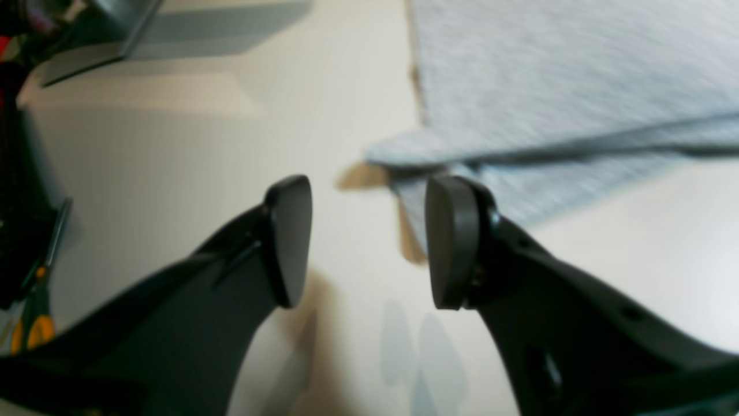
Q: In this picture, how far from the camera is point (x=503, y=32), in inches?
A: Roughly 10 in from the viewpoint.
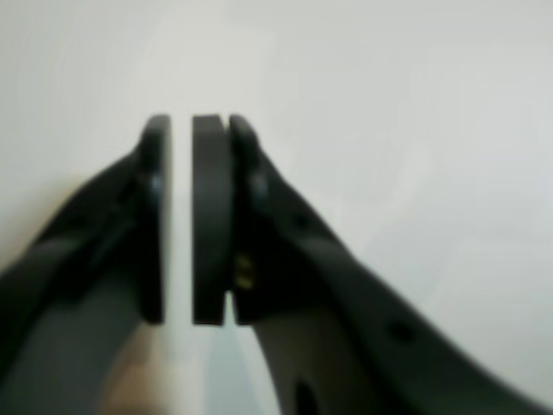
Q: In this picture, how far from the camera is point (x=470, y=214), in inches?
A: Roughly 5 in from the viewpoint.
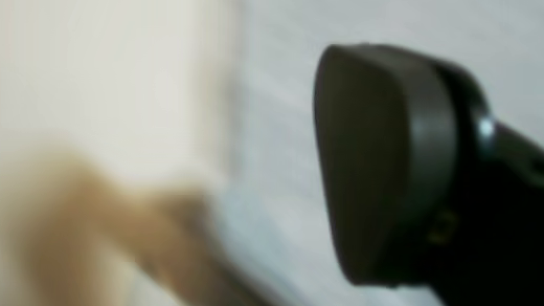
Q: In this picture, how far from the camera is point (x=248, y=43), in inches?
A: Roughly 8 in from the viewpoint.
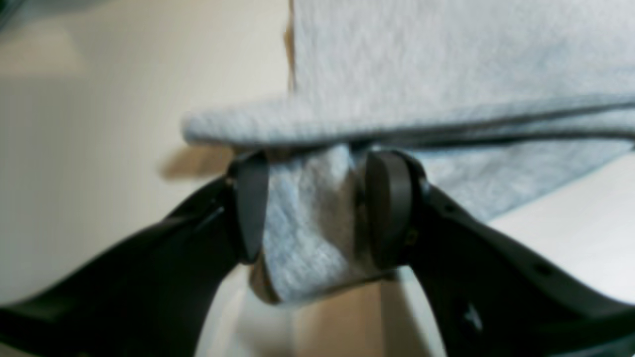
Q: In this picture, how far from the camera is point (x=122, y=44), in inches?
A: Roughly 9 in from the viewpoint.
